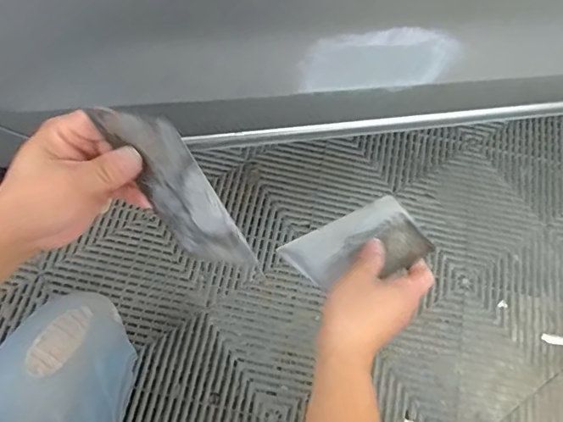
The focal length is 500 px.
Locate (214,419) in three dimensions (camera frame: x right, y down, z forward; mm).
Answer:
(-105, 325, 778)

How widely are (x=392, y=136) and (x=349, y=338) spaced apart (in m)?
0.669

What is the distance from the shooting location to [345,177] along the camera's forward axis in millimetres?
941

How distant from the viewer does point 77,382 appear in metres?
0.580

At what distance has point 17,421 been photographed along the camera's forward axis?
535 millimetres

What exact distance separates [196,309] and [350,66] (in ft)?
1.675

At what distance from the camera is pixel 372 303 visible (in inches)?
15.68

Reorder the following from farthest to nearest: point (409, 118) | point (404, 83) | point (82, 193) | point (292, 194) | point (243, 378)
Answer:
point (292, 194) → point (243, 378) → point (409, 118) → point (404, 83) → point (82, 193)

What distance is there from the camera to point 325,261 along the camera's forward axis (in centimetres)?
46.0

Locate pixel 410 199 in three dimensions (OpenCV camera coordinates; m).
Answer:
(0.244, -0.022, 0.940)

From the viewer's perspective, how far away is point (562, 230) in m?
0.924

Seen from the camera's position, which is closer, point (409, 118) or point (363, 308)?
point (363, 308)

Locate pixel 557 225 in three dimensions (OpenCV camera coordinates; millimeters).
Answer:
(513, 28, 927)

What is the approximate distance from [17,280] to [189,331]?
300 mm

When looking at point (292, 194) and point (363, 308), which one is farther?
point (292, 194)

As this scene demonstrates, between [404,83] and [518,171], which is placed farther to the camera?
[518,171]

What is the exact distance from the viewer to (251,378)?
801 millimetres

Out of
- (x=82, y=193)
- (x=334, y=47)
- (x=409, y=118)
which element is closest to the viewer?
(x=82, y=193)

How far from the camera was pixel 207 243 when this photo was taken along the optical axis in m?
0.354

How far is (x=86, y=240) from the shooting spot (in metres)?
0.874

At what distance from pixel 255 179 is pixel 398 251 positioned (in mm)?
502

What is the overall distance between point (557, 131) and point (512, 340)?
17.27 inches

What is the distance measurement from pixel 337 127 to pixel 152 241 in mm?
421
